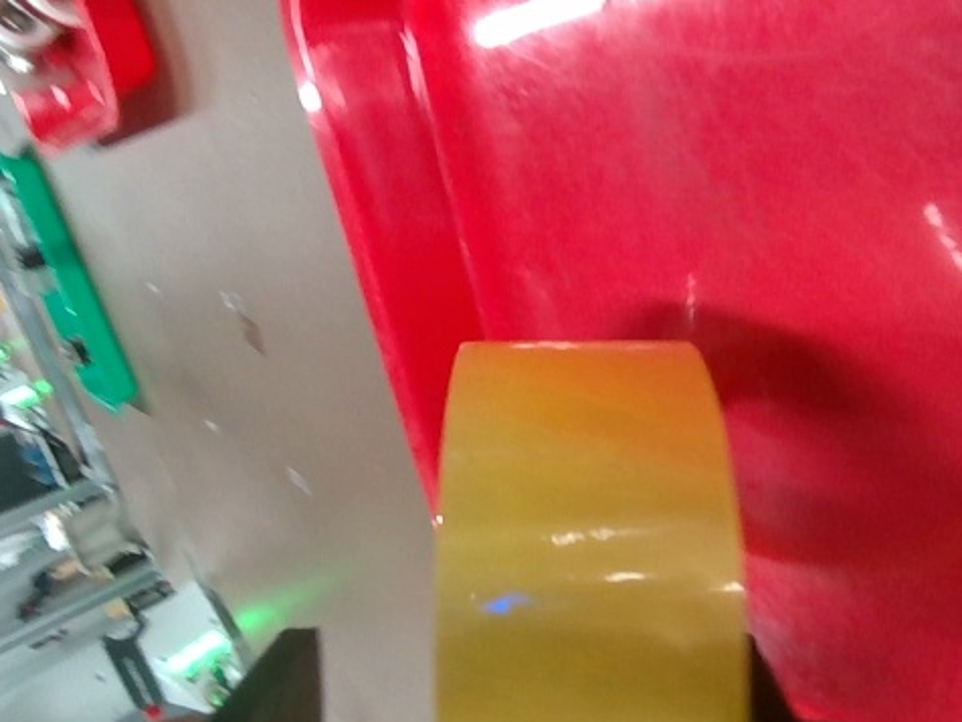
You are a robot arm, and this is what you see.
To line the gripper up with the tape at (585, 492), it needs to move 1.1 cm to the right.
Going by the hand-eye camera, the hand must shift toward the tape up.
With respect to the gripper tips, the lateral displacement of the tray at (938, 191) is 7.3 cm to the right.
In the wrist camera image, the vertical offset of the tray from the gripper's pointing line is 9.5 cm up.
In camera coordinates, the tape has a depth of 12.4 cm.
